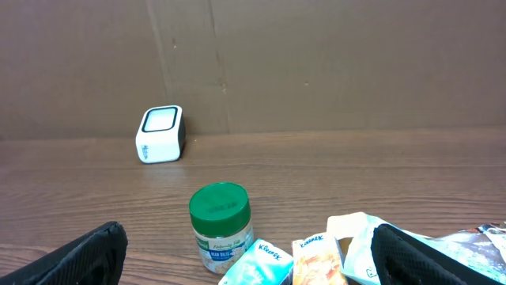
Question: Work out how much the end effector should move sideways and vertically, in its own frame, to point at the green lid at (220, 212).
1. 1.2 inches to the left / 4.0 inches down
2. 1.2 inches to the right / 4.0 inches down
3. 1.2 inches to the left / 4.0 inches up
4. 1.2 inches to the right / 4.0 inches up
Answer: 1.

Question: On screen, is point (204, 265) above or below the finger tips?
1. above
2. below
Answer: 2.

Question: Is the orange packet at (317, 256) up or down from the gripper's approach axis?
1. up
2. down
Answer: 2.

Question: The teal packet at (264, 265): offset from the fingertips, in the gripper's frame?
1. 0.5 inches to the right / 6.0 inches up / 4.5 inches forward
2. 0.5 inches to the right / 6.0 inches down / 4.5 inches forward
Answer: 2.

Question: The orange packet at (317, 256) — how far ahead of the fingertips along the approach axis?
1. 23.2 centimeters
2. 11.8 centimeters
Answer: 2.

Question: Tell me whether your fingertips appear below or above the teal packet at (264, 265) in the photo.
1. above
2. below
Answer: 1.

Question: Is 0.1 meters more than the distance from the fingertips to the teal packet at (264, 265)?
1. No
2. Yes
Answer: 1.

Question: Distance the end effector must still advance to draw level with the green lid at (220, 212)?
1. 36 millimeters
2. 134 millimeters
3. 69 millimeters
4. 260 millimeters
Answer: 2.

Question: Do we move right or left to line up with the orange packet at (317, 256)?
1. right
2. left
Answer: 1.

